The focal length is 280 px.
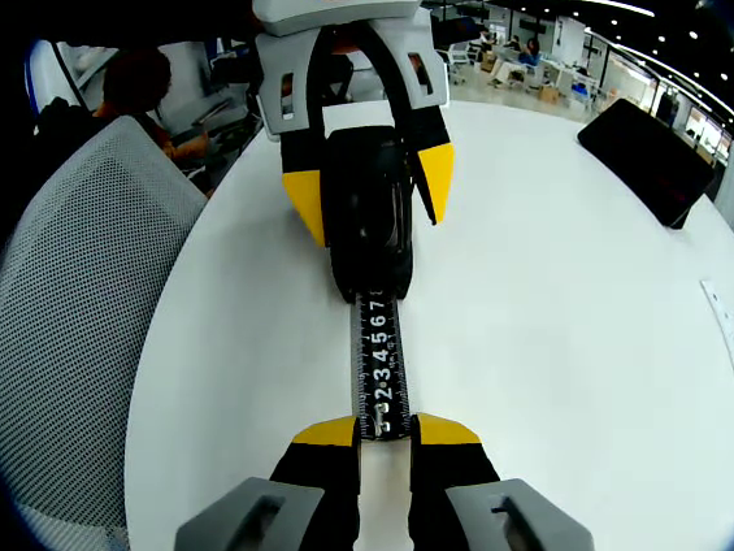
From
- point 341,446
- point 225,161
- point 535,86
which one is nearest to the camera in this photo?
point 341,446

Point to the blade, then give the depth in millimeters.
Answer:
[379,372], 126 millimeters

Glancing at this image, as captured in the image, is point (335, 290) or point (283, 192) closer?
point (335, 290)

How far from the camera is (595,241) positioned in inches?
7.34

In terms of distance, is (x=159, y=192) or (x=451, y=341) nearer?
(x=451, y=341)

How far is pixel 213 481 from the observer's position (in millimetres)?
102

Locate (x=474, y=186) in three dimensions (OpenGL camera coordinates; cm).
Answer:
(10.4, 8.8, -24.4)

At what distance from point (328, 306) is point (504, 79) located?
14.674 feet

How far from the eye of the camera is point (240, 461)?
111 mm

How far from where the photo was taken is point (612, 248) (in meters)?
0.18

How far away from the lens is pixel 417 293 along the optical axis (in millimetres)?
173

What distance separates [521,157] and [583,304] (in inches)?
8.62

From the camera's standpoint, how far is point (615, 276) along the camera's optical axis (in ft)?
0.52

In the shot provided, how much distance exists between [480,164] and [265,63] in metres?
0.24

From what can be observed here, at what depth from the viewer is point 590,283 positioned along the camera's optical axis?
0.16 metres

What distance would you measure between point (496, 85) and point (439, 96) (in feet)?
14.07

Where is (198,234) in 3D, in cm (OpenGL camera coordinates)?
(-17.1, 4.1, -23.9)

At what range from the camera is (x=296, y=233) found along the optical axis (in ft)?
0.73
